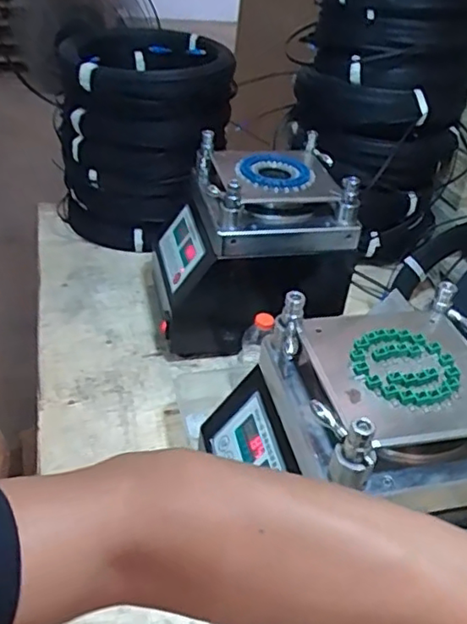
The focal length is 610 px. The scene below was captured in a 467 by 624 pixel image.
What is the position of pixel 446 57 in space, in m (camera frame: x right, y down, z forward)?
(0.371, -0.442, 1.045)

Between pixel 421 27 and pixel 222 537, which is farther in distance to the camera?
pixel 421 27

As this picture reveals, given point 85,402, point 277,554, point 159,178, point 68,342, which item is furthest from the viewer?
point 159,178

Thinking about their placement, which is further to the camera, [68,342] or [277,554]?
[68,342]

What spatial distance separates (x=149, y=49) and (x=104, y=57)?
0.11 meters

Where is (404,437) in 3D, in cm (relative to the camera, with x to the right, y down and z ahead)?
(14.6, 10.7, 51.5)

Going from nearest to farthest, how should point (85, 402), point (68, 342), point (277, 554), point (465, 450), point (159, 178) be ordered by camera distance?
point (277, 554), point (465, 450), point (85, 402), point (68, 342), point (159, 178)

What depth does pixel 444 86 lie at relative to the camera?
1.10 meters

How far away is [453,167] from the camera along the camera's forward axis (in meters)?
1.21

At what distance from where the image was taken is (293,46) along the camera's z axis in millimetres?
1172

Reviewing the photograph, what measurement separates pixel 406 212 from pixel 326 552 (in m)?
1.05

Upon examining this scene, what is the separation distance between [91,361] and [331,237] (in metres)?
0.41

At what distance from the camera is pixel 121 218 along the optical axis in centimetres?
115.0

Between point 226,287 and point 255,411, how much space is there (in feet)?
0.99

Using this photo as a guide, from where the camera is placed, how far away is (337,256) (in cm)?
92.5

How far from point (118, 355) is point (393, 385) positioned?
0.52m

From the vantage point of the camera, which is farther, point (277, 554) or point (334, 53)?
point (334, 53)

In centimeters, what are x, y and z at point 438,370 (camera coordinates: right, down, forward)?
(19.5, 5.5, 57.2)

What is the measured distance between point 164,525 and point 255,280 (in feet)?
2.22

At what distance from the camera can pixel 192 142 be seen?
1050 millimetres

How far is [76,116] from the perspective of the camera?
102.5 centimetres

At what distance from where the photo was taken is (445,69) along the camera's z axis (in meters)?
1.07

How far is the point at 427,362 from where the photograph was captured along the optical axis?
58.4cm
